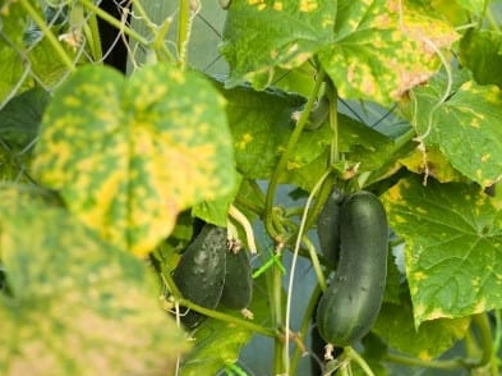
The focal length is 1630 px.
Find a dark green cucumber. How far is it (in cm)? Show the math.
Location: (355, 271)
Endpoints: (342, 345), (371, 193)
Apparent span = √((371 − 342)² + (345 − 193)²) = 155 px
Actual span ≈ 11.1 cm
Distance = focal length × actual span ÷ apparent span = 1630 × 11.1 ÷ 155 = 116.7 cm
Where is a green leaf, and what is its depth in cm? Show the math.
Location: (134, 150)
Endpoints: (35, 155), (231, 145)
Apparent span = √((231 − 35)² + (155 − 145)²) = 196 px
Actual span ≈ 11.6 cm
Distance = focal length × actual span ÷ apparent span = 1630 × 11.6 ÷ 196 = 96.5 cm
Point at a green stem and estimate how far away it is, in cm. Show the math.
Location: (289, 155)
Endpoints: (265, 228), (321, 68)
Apparent span = √((321 − 265)² + (228 − 68)²) = 170 px
Actual span ≈ 12.1 cm
Distance = focal length × actual span ÷ apparent span = 1630 × 12.1 ÷ 170 = 116.0 cm
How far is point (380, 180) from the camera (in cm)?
126.1
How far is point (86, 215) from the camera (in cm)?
94.8
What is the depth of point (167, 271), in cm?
113.8
